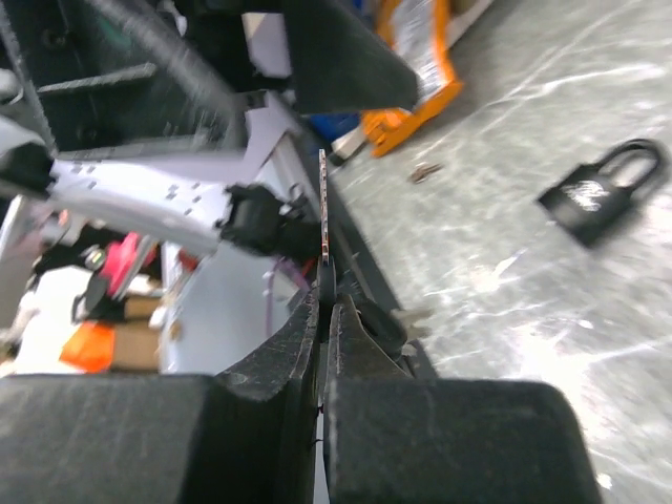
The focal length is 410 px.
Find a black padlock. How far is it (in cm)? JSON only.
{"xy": [586, 204], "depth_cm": 31.7}
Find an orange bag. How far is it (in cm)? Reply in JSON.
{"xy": [416, 37], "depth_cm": 48.0}
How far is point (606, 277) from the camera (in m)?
0.315
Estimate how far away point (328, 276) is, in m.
0.141
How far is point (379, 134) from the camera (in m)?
0.538
